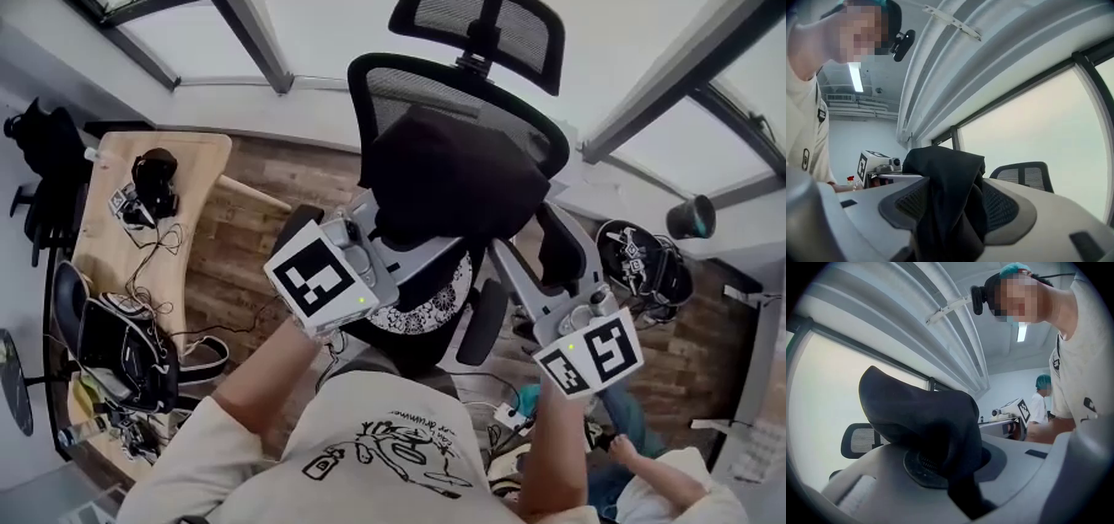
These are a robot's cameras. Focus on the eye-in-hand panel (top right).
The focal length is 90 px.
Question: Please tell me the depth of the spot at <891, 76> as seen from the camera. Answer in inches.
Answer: 75.8 in

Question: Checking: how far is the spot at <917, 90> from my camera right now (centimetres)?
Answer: 226.7 cm

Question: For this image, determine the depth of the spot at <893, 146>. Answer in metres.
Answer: 2.592 m

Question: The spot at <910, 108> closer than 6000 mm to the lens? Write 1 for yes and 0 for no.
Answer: 1

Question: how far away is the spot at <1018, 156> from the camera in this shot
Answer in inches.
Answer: 28.0 in

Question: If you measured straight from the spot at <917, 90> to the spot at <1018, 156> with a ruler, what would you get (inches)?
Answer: 99.9 in

